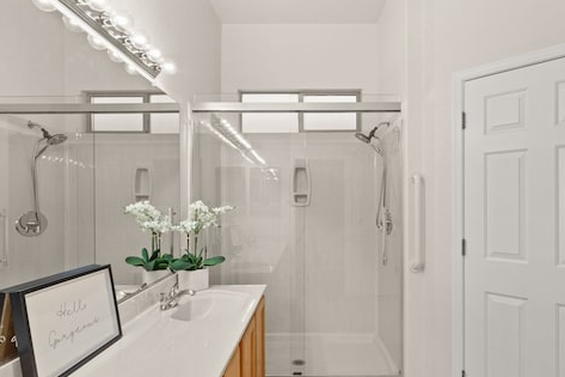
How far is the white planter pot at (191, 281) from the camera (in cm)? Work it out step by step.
Edge pixels: (177, 279), (209, 279)
Real size ≈ 19.1 cm
Size in the image = 209 − 177 = 32 px
Focal length ≈ 360 px
Depth = focal length × real size / size in the image = 360 × 19.1 / 32 = 214.9 cm
